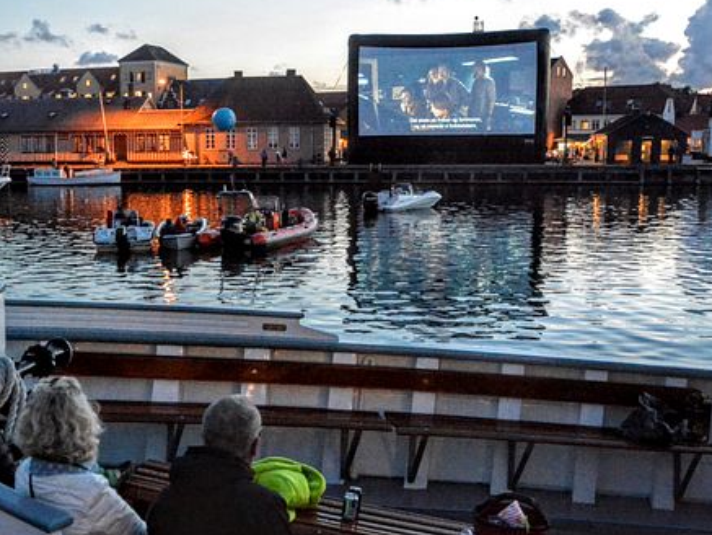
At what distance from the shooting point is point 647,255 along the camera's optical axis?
3104cm

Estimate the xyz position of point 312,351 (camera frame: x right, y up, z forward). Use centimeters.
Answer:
(-32, -61, 658)

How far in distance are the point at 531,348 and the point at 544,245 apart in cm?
1709

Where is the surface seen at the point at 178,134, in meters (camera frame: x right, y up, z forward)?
(-15.22, 11.38, 76.44)

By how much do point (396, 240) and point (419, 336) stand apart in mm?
17556

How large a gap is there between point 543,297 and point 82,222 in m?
25.3

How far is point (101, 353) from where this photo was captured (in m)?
6.41

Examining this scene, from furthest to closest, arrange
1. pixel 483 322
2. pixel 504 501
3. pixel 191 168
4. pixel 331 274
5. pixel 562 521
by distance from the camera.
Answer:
pixel 191 168
pixel 331 274
pixel 483 322
pixel 562 521
pixel 504 501

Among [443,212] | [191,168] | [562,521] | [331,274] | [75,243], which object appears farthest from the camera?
[191,168]

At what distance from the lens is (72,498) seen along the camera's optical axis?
2.97 m

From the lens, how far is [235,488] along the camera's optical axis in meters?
2.81

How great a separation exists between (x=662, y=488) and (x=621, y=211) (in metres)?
44.3

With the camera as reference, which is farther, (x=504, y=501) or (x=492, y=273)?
(x=492, y=273)

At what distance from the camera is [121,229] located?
30471 millimetres

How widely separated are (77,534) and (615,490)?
4344mm

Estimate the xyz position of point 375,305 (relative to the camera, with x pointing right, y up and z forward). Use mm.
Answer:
(465, -940, 22262)

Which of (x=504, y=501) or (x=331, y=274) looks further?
(x=331, y=274)

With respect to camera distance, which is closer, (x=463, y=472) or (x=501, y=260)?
(x=463, y=472)

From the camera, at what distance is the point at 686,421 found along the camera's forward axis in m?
5.94

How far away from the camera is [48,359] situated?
539 centimetres

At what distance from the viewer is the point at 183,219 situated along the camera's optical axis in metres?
31.5

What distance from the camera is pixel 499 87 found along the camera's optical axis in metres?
64.8

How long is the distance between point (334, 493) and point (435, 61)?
2393 inches
